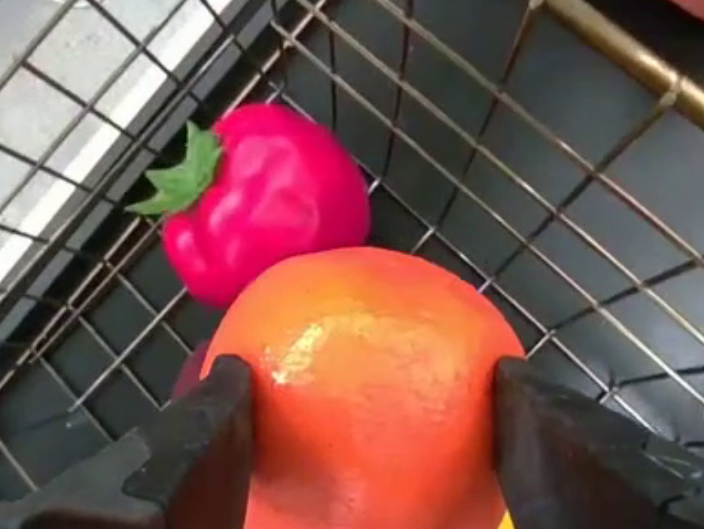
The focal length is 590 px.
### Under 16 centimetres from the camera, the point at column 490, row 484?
Yes

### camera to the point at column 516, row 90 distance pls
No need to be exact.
23 centimetres

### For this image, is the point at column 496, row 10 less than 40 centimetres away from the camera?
Yes

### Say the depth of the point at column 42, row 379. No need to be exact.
25 centimetres

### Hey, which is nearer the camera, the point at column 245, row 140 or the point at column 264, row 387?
The point at column 264, row 387

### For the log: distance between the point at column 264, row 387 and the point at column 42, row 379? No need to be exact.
19 centimetres

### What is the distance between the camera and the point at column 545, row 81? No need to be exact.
23 centimetres

